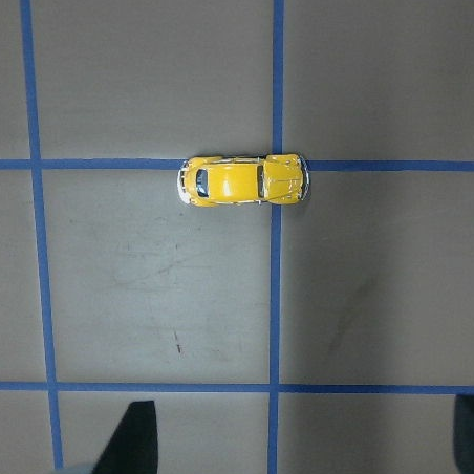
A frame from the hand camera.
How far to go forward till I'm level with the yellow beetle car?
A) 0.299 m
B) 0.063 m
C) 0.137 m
A)

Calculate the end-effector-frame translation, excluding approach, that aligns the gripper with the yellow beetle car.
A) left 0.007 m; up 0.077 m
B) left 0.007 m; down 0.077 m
A)

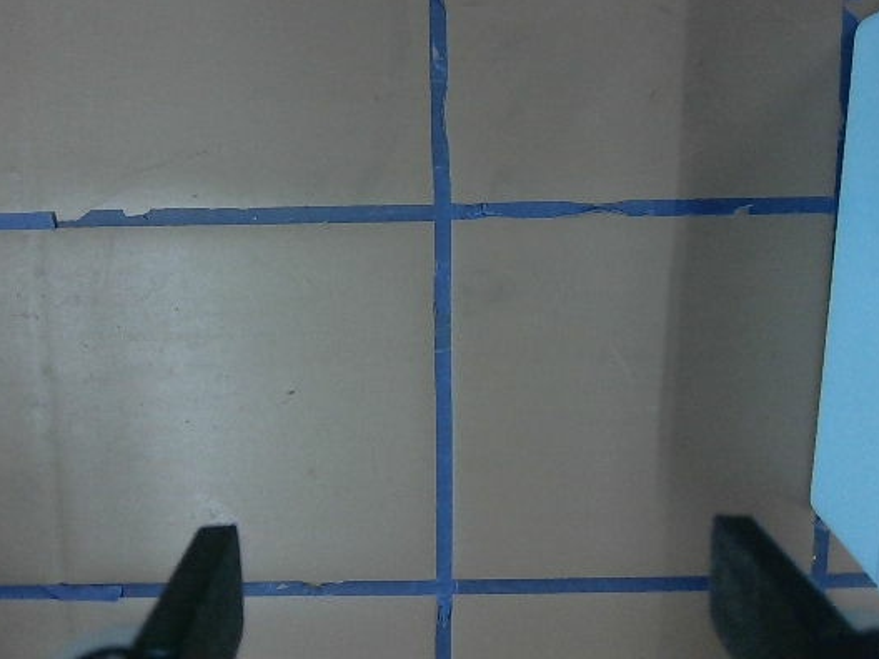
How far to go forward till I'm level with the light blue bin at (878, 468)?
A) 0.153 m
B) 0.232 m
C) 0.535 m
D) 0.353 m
B)

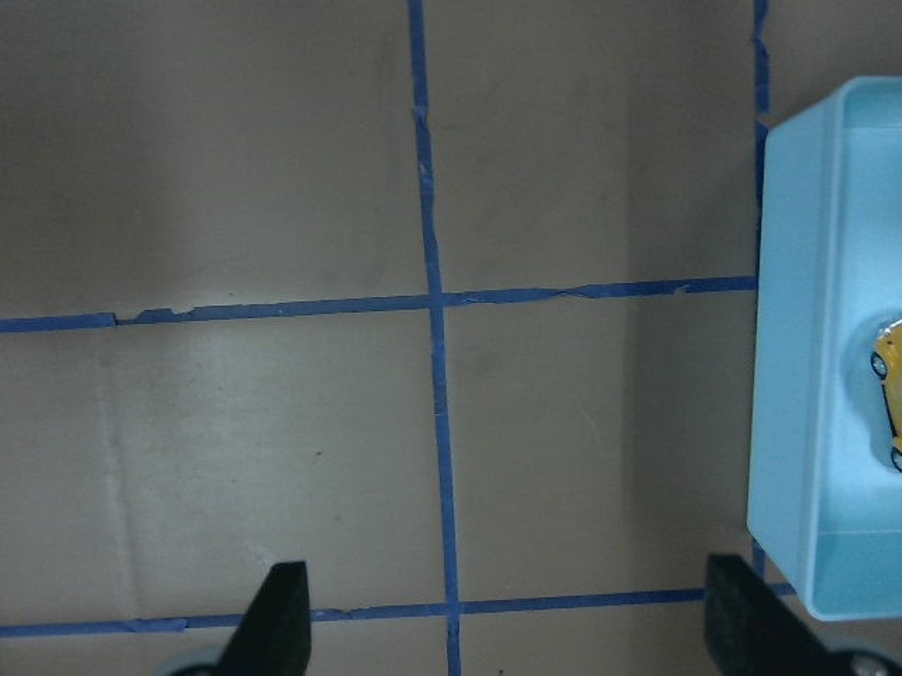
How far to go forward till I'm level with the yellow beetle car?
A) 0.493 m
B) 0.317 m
B)

